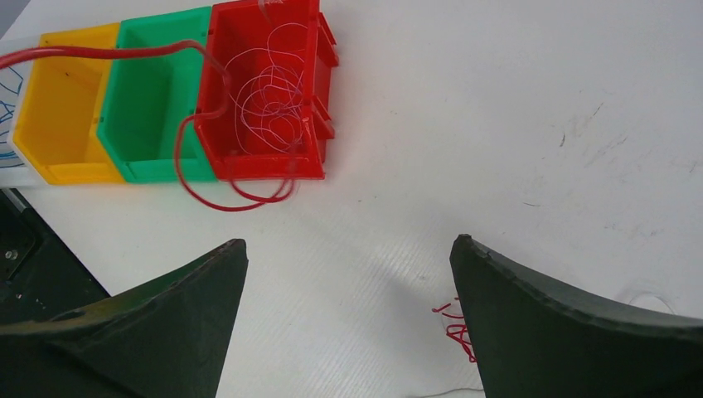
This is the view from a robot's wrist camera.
[request] Looking at the image, does the red bin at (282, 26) sit to the right of the end effector?
A) No
B) Yes
[reply] A) No
[request] How much further along its pointing direction must the tool tip go to reach the level of the red bin?
A) 6.8 inches
B) 12.1 inches
[reply] B) 12.1 inches
